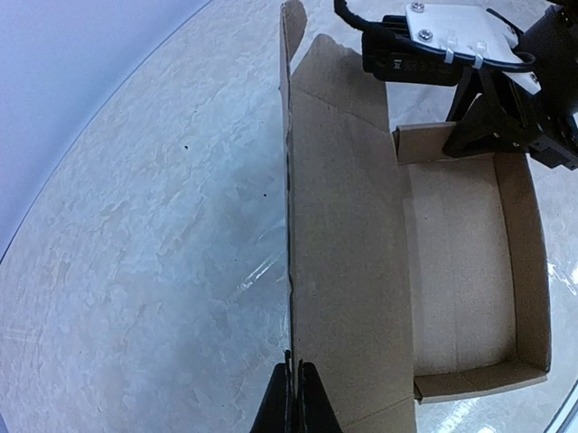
**What depth does the camera see point (384, 337) at (millimeters)? Leave out the unit.**
154

**How far into the scene is point (416, 162), counting from the camera (millimeters)? Leave out the unit.**
243

**Need depth of point (136, 331) from the camera. Measure in millimeters. Leave out the unit.**
290

**the depth at point (448, 133) (millimeters)? Leave out the unit.**
208

**What's the camera depth reading for point (370, 156) (millimeters)? Leave out the unit.**
182

**Could you tell me how far apart point (361, 227) and point (136, 331) really are (millimeters)? Leave out the unit.**
260

**Measure point (313, 387) to point (384, 337), straight line. Measure in millimeters. Leave out the unit.**
92

**Which sits further from the lens, point (313, 387) or point (361, 227)?**
point (361, 227)

